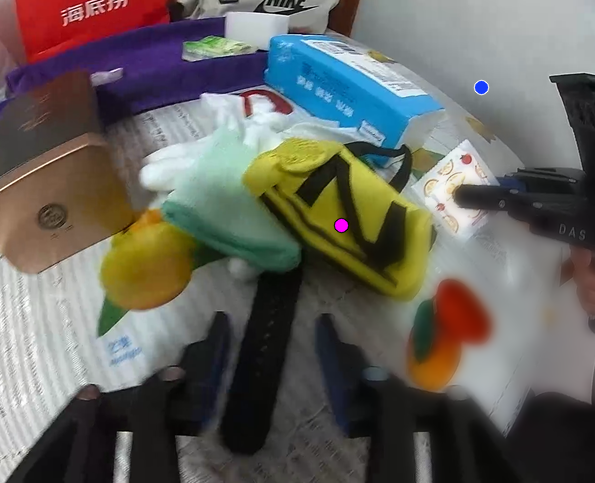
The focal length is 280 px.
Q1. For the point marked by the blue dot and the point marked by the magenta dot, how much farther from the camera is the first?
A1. 316 mm

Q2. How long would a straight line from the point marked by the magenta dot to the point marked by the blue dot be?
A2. 605 mm

